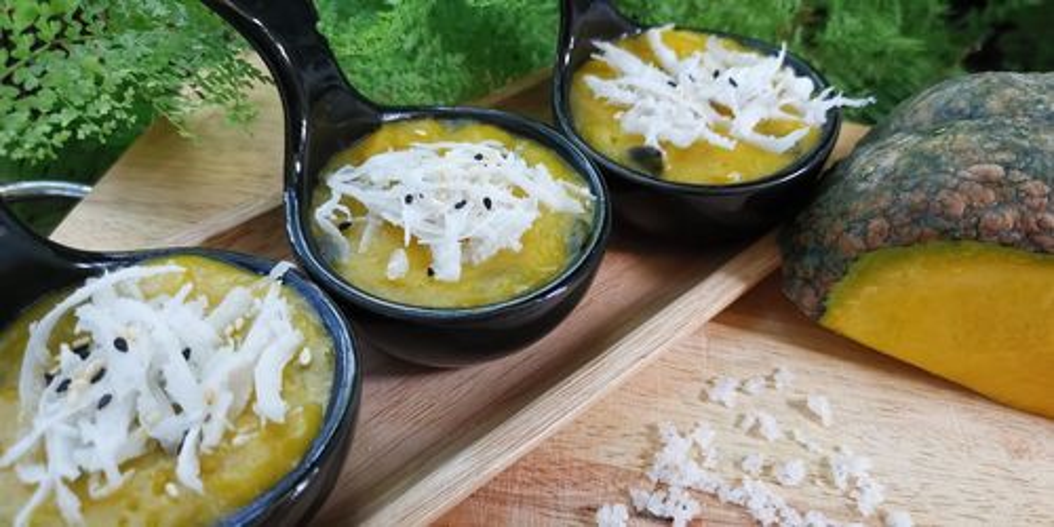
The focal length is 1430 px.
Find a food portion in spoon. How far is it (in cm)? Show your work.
Pixel: (698, 108)
Edges: (570, 93), (865, 104)
Size in pixels = sqrt((865 - 570)**2 + (104 - 93)**2) = 295 px
True size ~ 8.0 cm
Distance = focal length * true size / size in pixels = 1430 * 8.0 / 295 = 38.8 cm
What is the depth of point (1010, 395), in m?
0.35
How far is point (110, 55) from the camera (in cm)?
37.8
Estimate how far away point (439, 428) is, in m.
0.35
